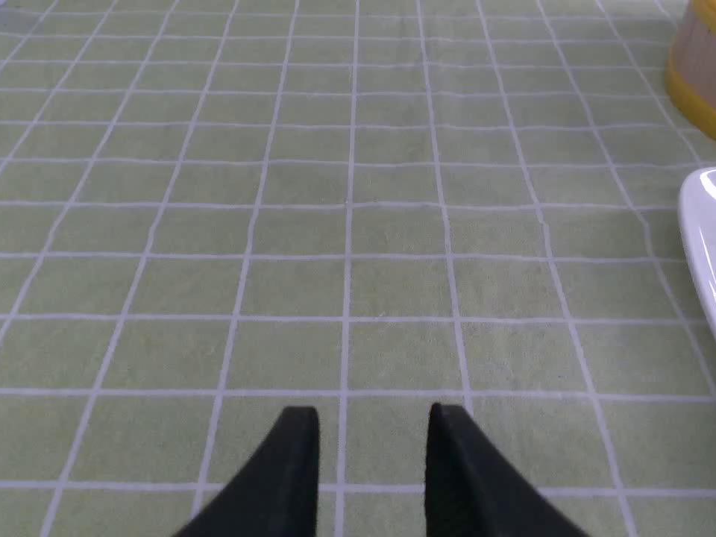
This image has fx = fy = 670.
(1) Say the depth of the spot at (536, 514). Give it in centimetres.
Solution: 8.1
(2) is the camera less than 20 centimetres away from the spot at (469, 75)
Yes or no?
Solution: No
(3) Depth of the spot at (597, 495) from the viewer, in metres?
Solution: 0.234
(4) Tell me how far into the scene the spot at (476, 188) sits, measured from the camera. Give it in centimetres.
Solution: 36.4
